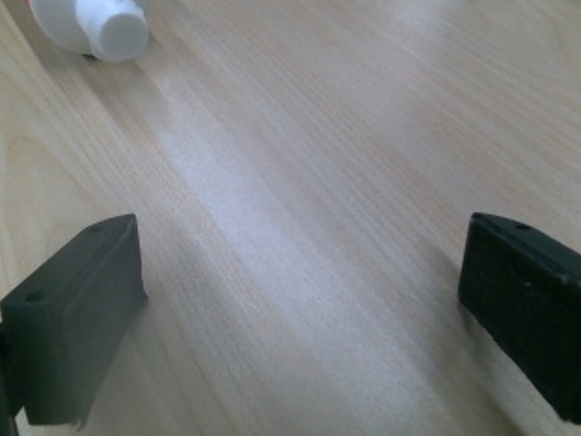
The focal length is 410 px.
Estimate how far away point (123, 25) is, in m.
0.127
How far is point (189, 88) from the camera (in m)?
0.140
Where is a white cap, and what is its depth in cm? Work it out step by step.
Location: (110, 19)
Edges: (81, 25), (146, 25)
Size in the image = 146 - 81 = 65 px
True size ≈ 2.1 cm
Depth = focal length · true size / size in the image = 410 · 2.1 / 65 = 13.2 cm
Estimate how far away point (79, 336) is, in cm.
6.3
